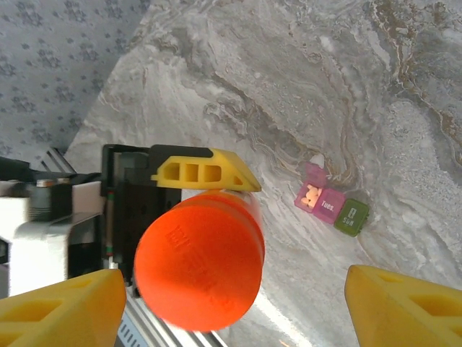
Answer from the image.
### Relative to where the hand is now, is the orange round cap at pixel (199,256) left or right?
left

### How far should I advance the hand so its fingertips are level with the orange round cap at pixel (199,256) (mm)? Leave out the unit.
15

